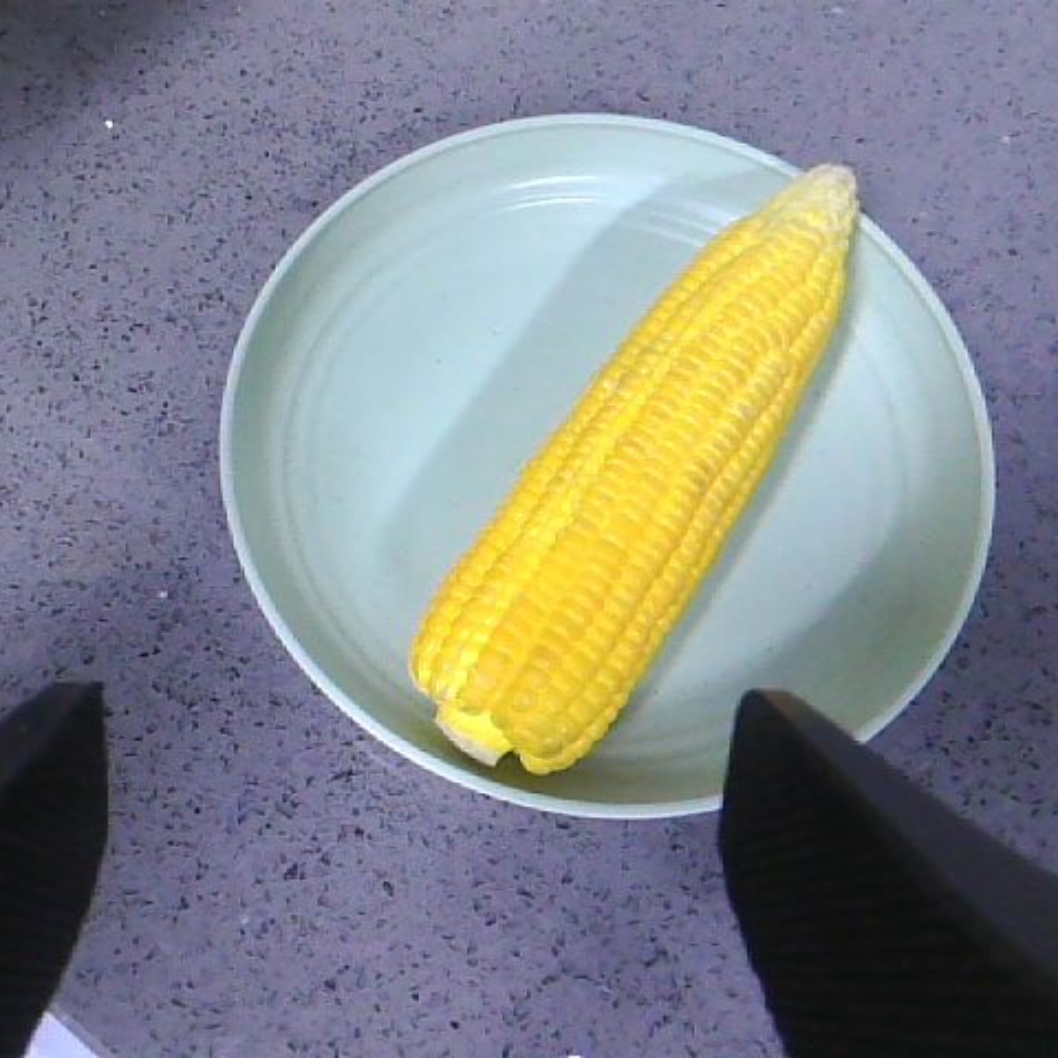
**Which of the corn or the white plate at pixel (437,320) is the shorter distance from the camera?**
the corn

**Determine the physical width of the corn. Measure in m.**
0.046 m

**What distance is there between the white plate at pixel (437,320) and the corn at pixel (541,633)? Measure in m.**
0.113 m

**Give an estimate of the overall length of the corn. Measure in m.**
0.184 m

